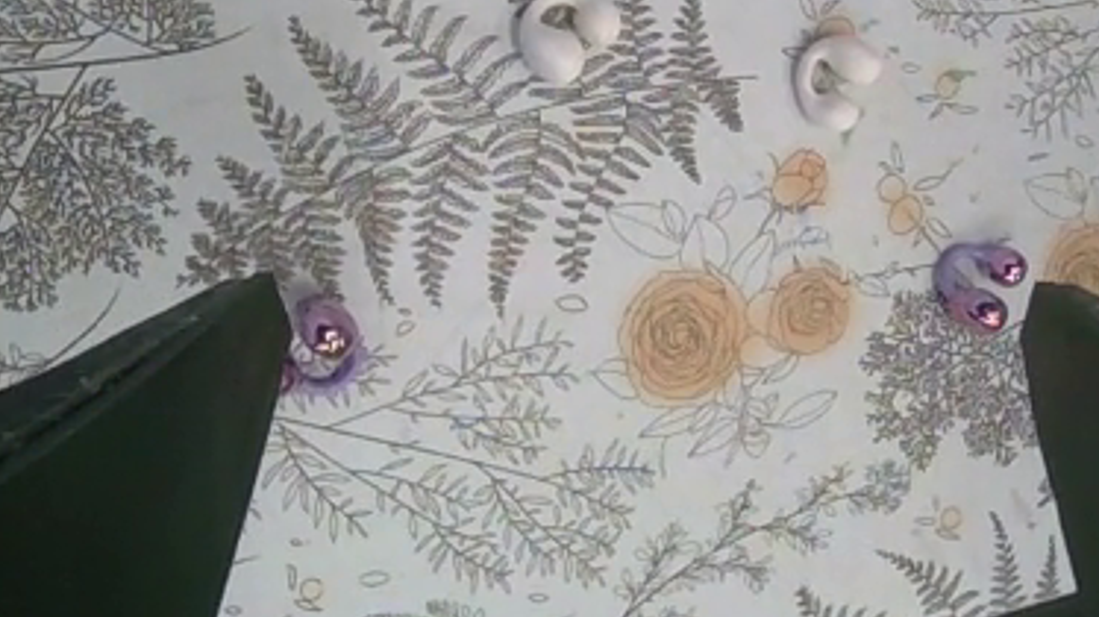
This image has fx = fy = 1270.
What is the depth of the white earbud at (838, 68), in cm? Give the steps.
True size ≈ 2.7 cm
Endpoints: (814, 121), (854, 35)
Size in the image = sqrt((854 - 814)^2 + (121 - 35)^2) = 95 px
Depth = focal length * true size / size in the image = 1270 * 2.7 / 95 = 36.1 cm
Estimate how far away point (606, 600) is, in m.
0.363
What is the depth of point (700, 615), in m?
0.375
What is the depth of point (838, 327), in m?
0.384
